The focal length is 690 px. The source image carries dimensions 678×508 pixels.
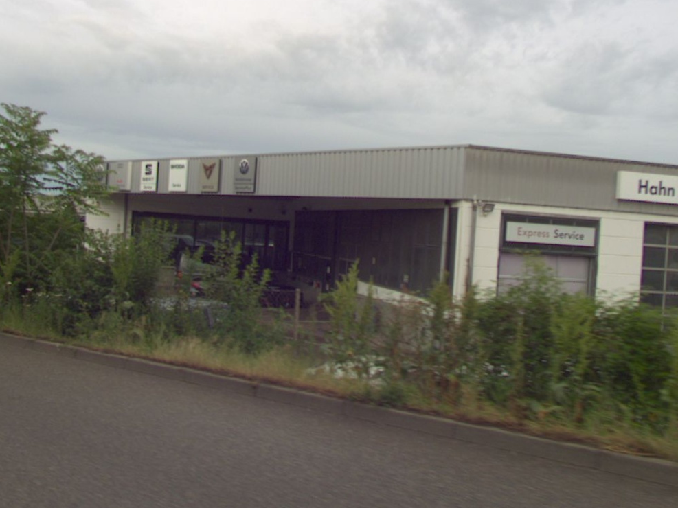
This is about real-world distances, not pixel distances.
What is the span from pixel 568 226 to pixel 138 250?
42.2 ft

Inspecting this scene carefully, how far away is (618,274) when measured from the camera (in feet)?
65.1

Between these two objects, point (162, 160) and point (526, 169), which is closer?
point (526, 169)

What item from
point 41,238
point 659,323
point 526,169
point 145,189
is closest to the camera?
point 659,323

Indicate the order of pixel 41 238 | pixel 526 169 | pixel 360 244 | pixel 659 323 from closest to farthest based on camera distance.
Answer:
pixel 659 323
pixel 41 238
pixel 526 169
pixel 360 244

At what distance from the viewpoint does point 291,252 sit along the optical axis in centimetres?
3359

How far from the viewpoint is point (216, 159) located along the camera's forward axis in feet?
81.3

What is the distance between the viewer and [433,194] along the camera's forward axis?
18.8 metres

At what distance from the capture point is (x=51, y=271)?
10.1 m

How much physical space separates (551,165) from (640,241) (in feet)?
11.4

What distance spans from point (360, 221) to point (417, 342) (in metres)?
7.00

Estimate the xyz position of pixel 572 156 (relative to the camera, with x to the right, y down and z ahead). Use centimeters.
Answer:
(627, -259, 1916)

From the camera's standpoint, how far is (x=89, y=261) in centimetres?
1041

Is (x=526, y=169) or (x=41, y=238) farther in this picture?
(x=526, y=169)

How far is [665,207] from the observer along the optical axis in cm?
2018

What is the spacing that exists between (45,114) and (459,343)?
38.4ft

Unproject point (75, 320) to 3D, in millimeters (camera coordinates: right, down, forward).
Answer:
(-3843, 943, 9723)

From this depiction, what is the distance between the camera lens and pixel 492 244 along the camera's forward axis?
18.6 metres

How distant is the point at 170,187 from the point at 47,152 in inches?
614

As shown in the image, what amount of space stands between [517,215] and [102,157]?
11.6m

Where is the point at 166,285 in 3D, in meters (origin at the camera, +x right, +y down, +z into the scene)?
(-2.67, 0.48, 10.42)

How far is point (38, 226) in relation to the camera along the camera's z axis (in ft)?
39.9

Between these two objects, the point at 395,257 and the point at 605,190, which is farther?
the point at 395,257
